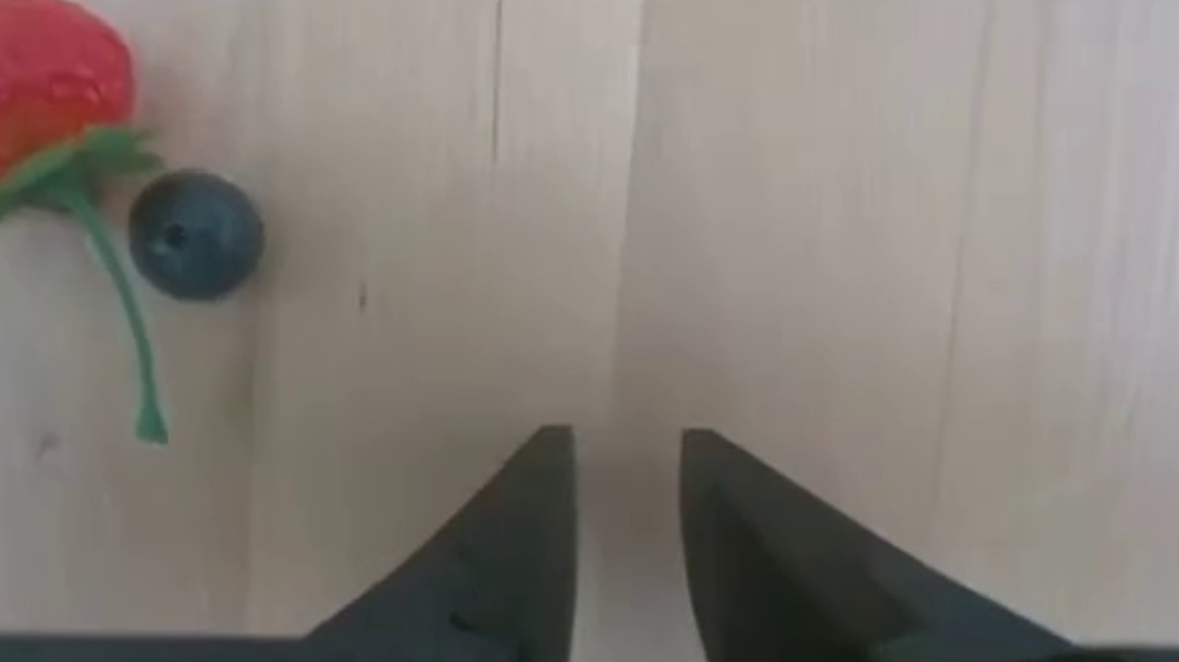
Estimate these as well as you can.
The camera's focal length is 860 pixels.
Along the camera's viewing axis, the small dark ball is ten centimetres out.
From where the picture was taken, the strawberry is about nine centimetres away.
